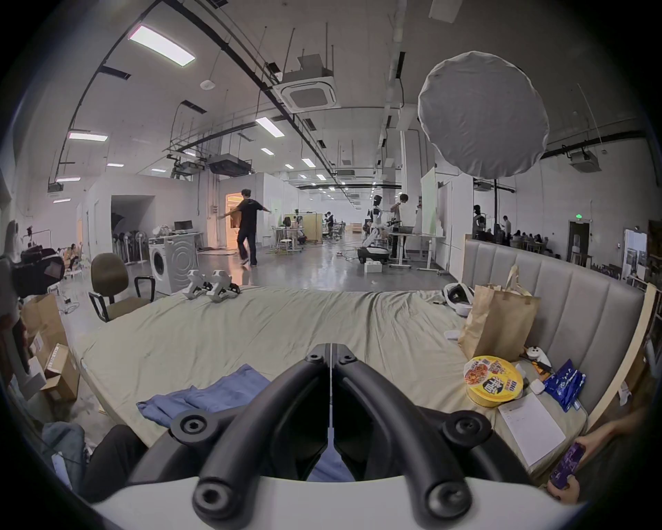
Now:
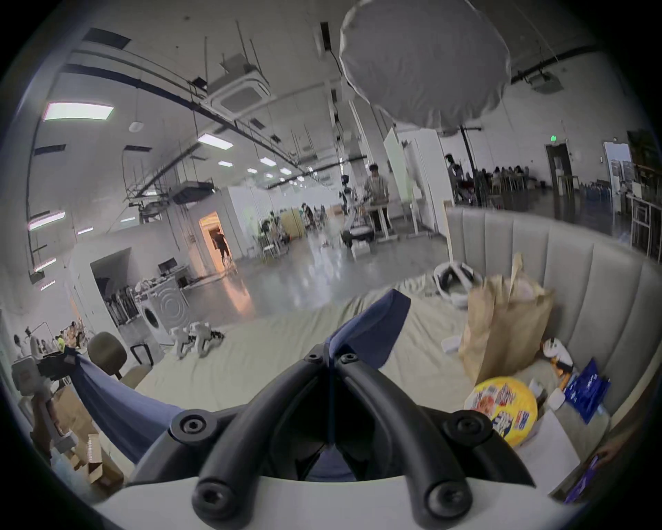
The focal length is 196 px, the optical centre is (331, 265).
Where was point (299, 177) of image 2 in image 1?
[331, 187]
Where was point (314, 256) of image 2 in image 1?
[323, 264]
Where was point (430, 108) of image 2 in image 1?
[475, 158]
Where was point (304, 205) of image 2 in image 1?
[328, 214]
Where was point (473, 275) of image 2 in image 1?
hidden
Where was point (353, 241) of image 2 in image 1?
[367, 258]
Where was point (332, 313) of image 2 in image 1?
[350, 298]
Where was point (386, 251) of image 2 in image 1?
[395, 276]
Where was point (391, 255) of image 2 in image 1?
[399, 280]
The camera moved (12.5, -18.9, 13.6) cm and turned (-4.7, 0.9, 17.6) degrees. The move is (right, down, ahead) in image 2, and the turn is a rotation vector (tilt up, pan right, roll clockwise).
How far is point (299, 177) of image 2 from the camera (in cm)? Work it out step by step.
Match in image 1: (331, 187)
Lens distortion: small
Corrected for the turn = (331, 187) rotated by (4.7, -0.9, -17.6) degrees = (301, 172)
Shift in y = 172 - 177 = -5 px, too small to triangulate
Depth ≈ 668.8 cm
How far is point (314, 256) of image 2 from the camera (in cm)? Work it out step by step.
Match in image 1: (323, 264)
Lens distortion: small
Corrected for the turn = (323, 264) rotated by (4.7, -0.9, -17.6) degrees = (318, 251)
Shift in y = 251 - 256 = -5 px, too small to triangulate
Depth ≈ 454.7 cm
